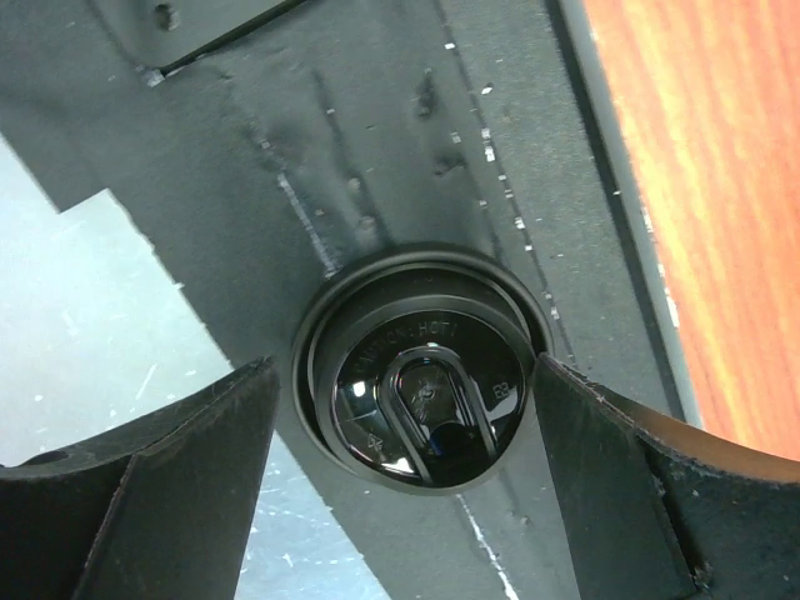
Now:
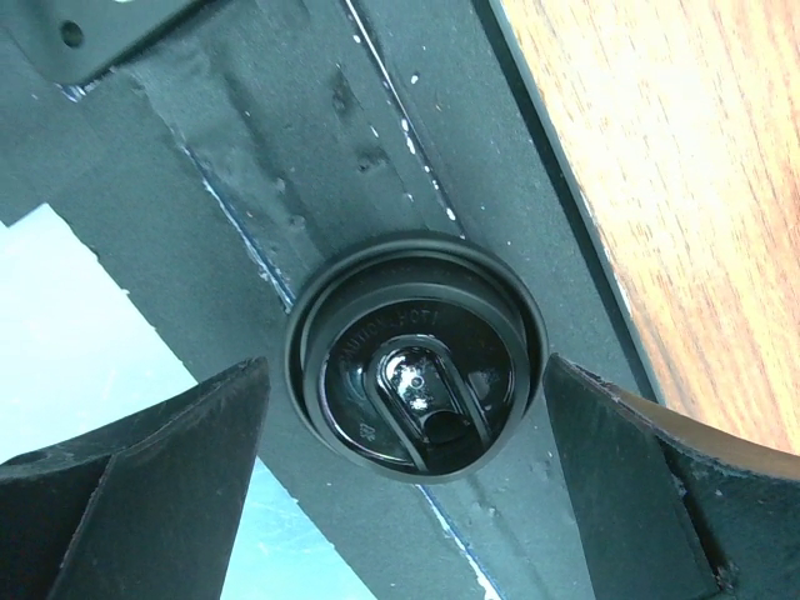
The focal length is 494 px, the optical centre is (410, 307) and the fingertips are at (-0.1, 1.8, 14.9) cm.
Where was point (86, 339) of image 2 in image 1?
[130, 334]
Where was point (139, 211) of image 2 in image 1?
[205, 203]
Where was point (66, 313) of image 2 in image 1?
[113, 305]
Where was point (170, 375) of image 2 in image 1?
[214, 375]
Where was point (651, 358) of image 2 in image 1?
[690, 371]
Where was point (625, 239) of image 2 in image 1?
[679, 256]
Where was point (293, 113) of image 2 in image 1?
[376, 114]
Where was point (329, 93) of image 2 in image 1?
[415, 97]
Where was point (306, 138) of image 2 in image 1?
[386, 139]
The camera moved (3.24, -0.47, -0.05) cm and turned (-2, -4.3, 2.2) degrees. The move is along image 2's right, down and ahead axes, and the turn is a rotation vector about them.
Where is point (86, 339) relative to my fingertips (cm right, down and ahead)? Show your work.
In image 1: (130, 334)
Lens distortion: small
Without the rotation = (130, 334) rotated by (2, 4.3, -2.2) degrees = (178, 326)
Shift in x = 178 − 86 = 92 px
Pixels from centre = 178 − 410 = -232 px
Depth = (focal length × move right − pixels from centre × move ahead) / shift = (494 × 3.24 − (-232) × (-0.05)) / 92 = (1600.56 − 11.6) / 92 = 1588.96 / 92 = 17.3 cm
Right of the camera ≈ -11.5 cm
Down from the camera ≈ 1.1 cm
From the fingertips = (right, down, depth) − fingertips = (-11.5, 1.1, 17.3) − (-0.1, 1.8, 14.9) = (-11.4, -0.7, 2.4) cm
Between the fingers? no
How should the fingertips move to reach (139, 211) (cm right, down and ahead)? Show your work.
In image 1: (205, 203)
Lens distortion: small
Without the rotation = (205, 203) rotated by (2, 4.3, -2.2) degrees = (242, 195)
Shift in x = 242 − 139 = 103 px
Pixels from centre = 242 − 410 = -168 px
Depth = (focal length × move right − pixels from centre × move ahead) / shift = (494 × 3.24 − (-168) × (-0.05)) / 103 = (1600.56 − 8.4) / 103 = 1592.16 / 103 = 15.5 cm
Right of the camera = (x − centre x) × depth / focal length = (139 − 410) × 15.5 / 494 = -8.5 cm
Down from the camera = (y − centre y) × depth / focal length = (211 − 307) × 15.5 / 494 = -3.0 cm
From the fingertips = (right, down, depth) − fingertips = (-8.5, -3.0, 15.5) − (-0.1, 1.8, 14.9) = (-8.4, -4.8, 0.6) cm
Between the fingers? no
